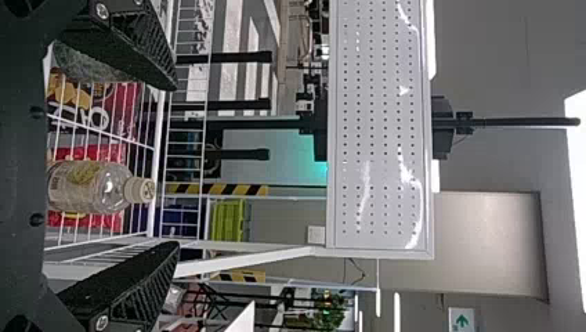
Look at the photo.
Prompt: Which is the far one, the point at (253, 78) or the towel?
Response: I can't see the towel here.

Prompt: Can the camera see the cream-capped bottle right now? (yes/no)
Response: Yes.

